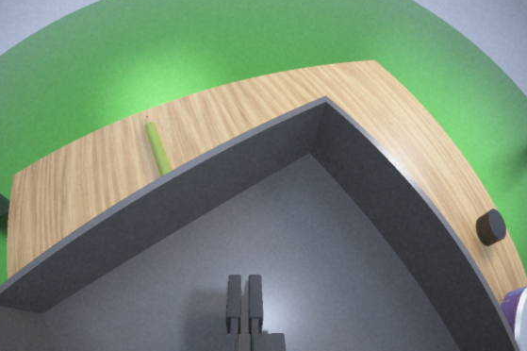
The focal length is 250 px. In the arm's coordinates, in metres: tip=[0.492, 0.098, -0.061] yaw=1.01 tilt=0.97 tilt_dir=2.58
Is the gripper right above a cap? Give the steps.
Cap: pixel (490, 227)
Spot straight below the gripper: (245, 288)
Gap right in the picture ~ 0.236 m
Gap up in the picture ~ 0.031 m
Picture right, in the arm's axes = (cos(yaw), sin(yaw)) = (cos(1.01), sin(1.01)) = (0.532, 0.847)
Picture up, in the arm's axes = (-sin(yaw), cos(yaw)) = (-0.847, 0.532)
Move = gap right * picture right + gap up * picture up = 0.236 * (0.532, 0.847) + 0.031 * (-0.847, 0.532) = (0.099, 0.216) m
Target = tip + move = (0.492, 0.098) + (0.099, 0.216) = (0.591, 0.314) m
Distance to move = sqrt(0.099**2 + 0.216**2) = 0.238 m
Lined up (within 0.02 m)? 0.238 >= 0.02, so no
